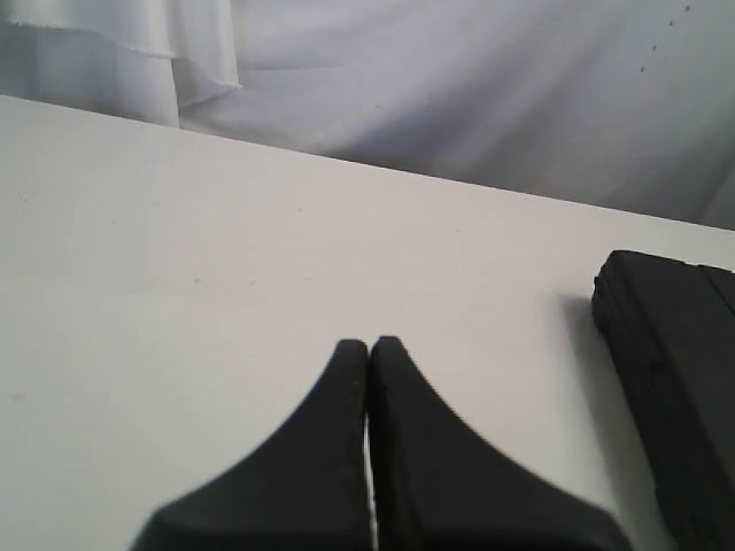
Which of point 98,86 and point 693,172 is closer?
point 98,86

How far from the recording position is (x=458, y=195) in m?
0.654

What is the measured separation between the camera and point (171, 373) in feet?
1.190

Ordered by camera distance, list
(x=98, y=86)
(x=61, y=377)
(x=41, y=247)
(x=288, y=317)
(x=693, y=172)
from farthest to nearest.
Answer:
(x=693, y=172) > (x=98, y=86) > (x=41, y=247) > (x=288, y=317) > (x=61, y=377)

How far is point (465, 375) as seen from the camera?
0.398m

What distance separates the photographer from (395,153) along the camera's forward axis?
851 millimetres

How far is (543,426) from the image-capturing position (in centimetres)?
36.9

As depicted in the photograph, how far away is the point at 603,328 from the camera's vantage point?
1.483 feet

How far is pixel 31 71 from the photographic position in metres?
0.783

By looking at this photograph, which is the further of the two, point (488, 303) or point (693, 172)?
point (693, 172)

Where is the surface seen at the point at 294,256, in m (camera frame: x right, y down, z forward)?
(-0.063, 0.006, 0.498)

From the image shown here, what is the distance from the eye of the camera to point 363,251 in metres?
0.520

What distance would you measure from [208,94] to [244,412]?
0.618 meters

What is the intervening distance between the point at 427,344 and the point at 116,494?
0.224 m

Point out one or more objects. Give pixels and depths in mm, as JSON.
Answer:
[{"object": "case", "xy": [679, 379], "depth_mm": 339}]

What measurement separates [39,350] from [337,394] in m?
0.343

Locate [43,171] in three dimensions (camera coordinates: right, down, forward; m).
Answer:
(-0.318, -0.077, 0.563)

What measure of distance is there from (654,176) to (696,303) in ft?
1.653
